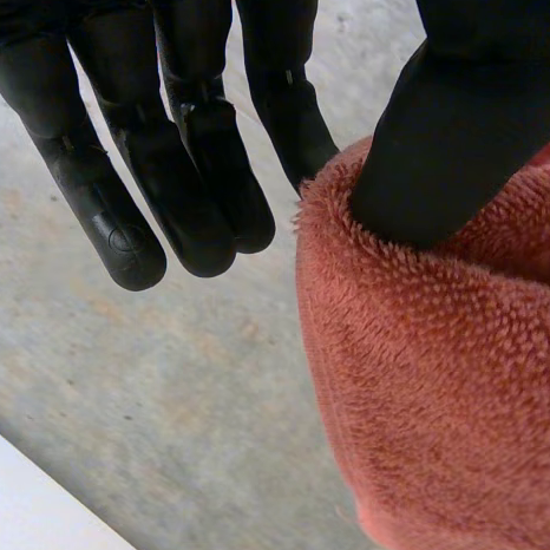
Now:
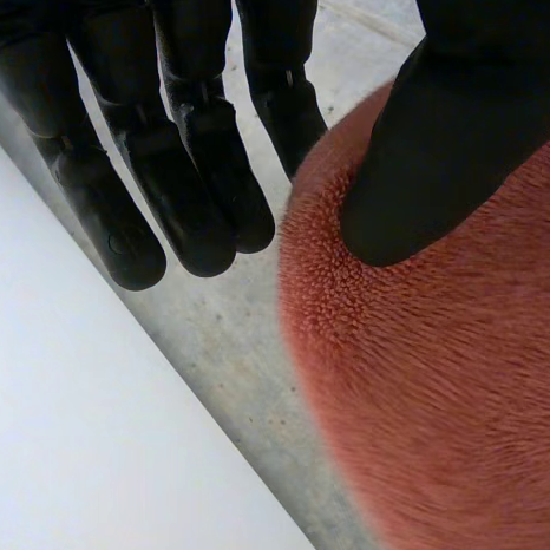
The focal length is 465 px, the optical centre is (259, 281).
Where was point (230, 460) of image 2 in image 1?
[10, 462]
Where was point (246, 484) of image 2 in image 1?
[28, 481]
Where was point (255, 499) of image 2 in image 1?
[39, 493]
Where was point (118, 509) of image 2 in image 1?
out of view
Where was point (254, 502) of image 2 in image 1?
[38, 496]
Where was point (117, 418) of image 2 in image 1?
out of view
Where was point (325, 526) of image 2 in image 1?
[110, 499]
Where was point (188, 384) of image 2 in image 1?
out of view
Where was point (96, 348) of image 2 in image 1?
out of view
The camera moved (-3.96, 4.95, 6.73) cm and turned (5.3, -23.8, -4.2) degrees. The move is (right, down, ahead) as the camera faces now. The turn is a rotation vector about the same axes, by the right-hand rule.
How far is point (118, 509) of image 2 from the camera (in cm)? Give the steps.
Same point in image 1: out of view, so can't triangulate
Estimated depth: about 37.7 cm
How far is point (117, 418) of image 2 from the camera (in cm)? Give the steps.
Same point in image 1: out of view, so can't triangulate
Estimated depth: about 47.5 cm
